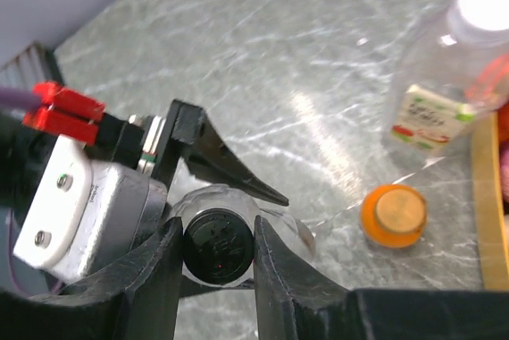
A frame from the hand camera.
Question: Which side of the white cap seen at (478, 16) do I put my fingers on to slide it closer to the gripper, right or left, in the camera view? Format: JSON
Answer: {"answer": "right"}

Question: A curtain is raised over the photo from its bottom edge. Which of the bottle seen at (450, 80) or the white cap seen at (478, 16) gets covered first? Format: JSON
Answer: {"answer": "the bottle"}

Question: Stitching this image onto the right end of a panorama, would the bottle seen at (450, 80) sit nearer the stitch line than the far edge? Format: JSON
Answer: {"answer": "no"}

